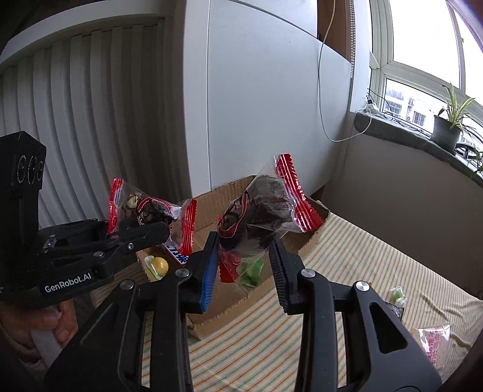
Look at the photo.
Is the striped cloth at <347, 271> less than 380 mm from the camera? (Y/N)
Y

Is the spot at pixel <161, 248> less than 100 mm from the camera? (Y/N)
N

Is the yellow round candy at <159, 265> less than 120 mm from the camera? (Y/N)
N

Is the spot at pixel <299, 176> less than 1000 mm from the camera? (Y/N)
Y

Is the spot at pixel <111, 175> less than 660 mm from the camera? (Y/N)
Y

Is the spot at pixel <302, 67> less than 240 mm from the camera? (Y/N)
N

